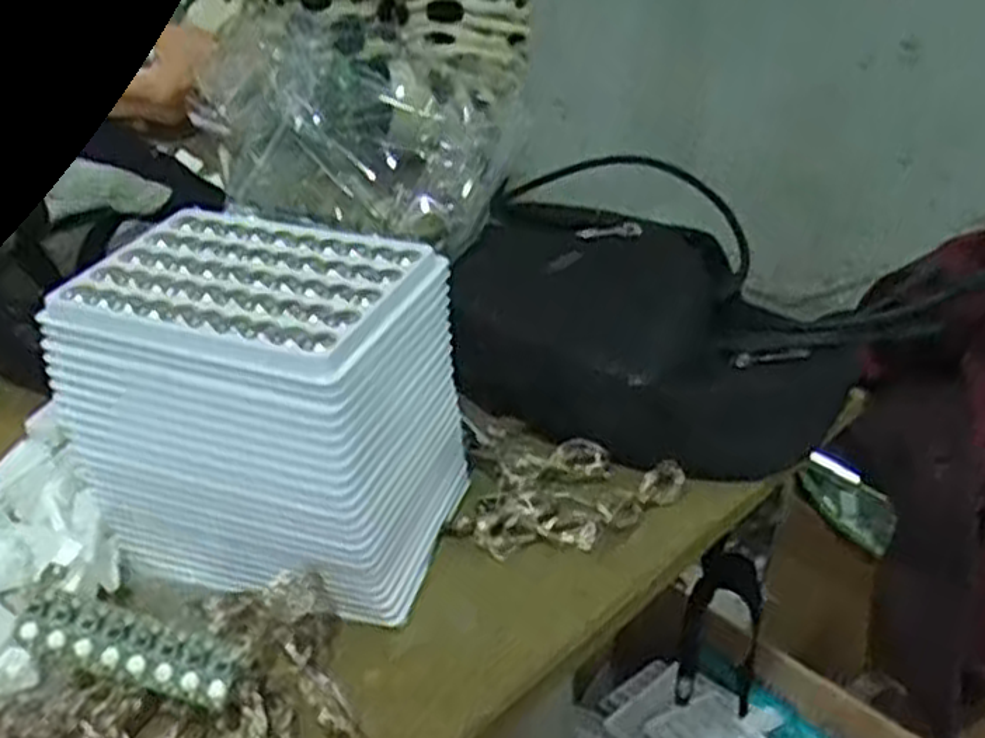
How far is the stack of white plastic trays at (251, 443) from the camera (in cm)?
40.8
